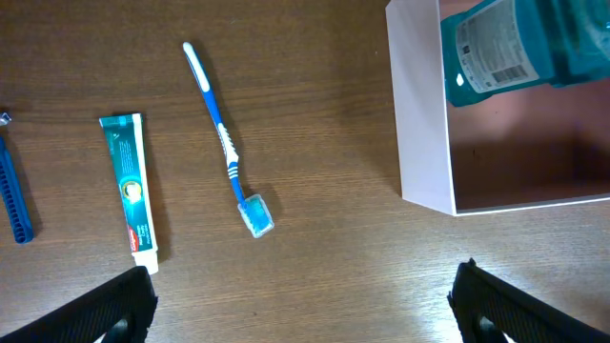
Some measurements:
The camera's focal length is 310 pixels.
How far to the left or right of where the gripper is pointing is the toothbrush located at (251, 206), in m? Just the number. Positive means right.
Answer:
-0.050
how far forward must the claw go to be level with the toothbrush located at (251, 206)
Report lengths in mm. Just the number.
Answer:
175
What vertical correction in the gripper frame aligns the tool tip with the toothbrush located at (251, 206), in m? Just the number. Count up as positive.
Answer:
-0.084
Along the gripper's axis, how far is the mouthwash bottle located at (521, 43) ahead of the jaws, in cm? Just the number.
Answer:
12.9
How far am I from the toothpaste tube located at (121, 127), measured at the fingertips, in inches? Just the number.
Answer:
10.0
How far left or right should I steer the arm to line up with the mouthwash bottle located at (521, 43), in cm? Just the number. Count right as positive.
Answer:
13.1
